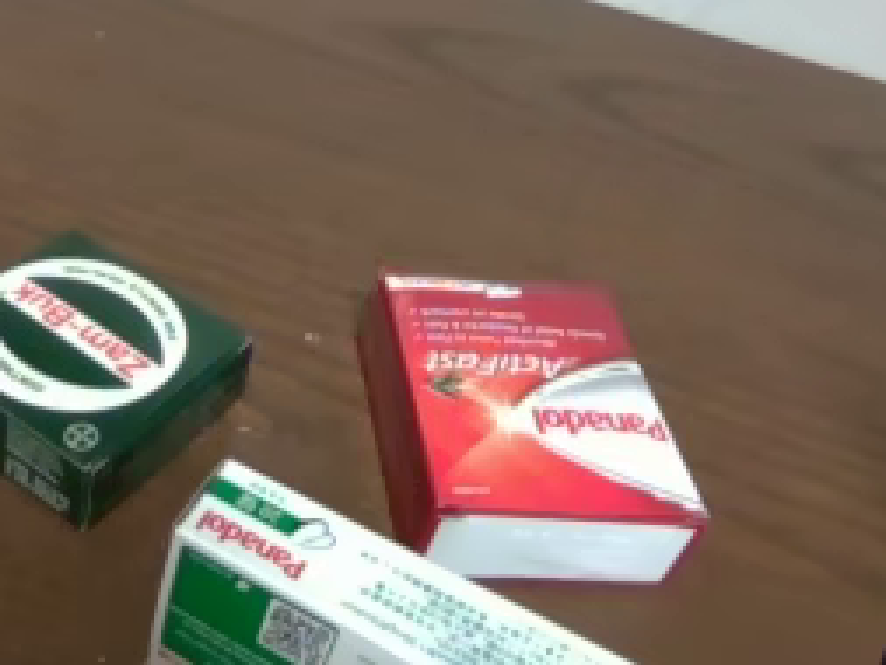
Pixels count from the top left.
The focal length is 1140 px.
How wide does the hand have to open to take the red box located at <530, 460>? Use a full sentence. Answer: The real-world width of the red box located at <530, 460> is close to 7.7 cm.
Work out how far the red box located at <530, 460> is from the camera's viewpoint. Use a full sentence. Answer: As far as I can tell, the red box located at <530, 460> is 28.1 cm from the camera.
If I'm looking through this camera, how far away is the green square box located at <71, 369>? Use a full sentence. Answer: The green square box located at <71, 369> appears at a camera distance of 27.9 cm.
